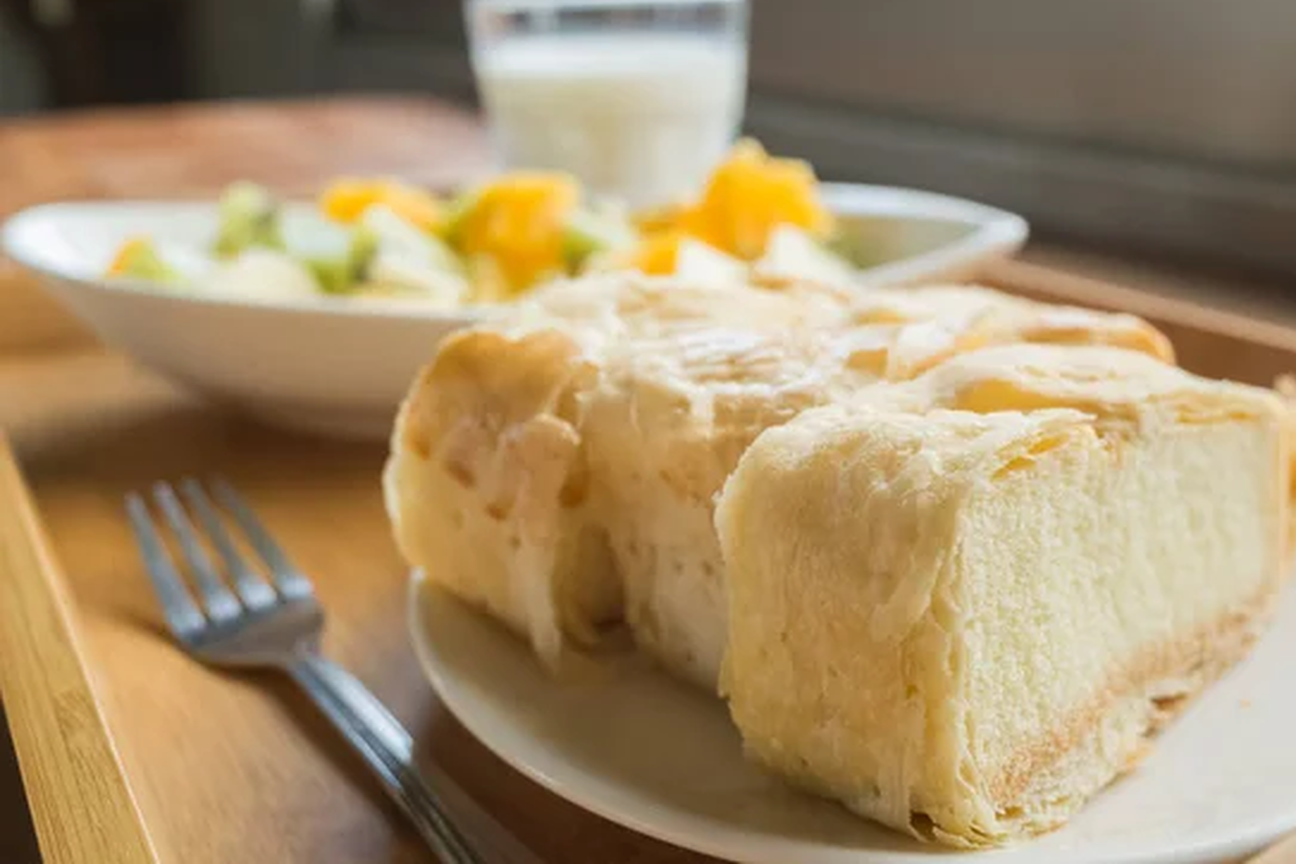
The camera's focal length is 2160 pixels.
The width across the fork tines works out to 2.3 centimeters.
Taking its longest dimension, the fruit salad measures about 15.0 centimeters.
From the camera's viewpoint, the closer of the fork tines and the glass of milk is the fork tines.
